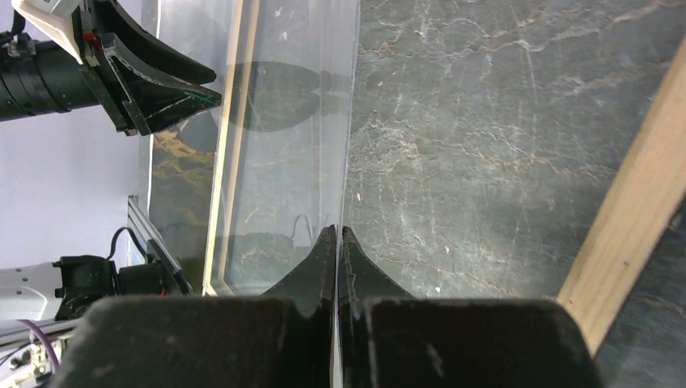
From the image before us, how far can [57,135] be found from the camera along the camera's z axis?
689 mm

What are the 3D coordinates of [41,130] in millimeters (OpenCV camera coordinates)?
(-580, -125, 670)

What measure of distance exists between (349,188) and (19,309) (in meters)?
0.477

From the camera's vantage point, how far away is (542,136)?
152mm

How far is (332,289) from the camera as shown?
8.4 centimetres

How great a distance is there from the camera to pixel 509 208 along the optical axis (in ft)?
0.540

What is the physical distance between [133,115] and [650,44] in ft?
1.170

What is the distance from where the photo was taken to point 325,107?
0.263 metres

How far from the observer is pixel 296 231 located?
0.975 feet

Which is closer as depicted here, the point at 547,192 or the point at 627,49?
the point at 627,49

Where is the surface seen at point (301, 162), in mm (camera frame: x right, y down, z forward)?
(-33, -27, 288)

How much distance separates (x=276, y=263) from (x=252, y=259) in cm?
4.5

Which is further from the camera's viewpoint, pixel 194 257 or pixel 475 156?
pixel 194 257

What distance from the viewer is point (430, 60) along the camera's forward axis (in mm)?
192

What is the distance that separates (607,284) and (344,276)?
97mm

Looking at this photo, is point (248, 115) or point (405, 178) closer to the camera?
point (405, 178)

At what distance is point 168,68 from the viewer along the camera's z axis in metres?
0.345
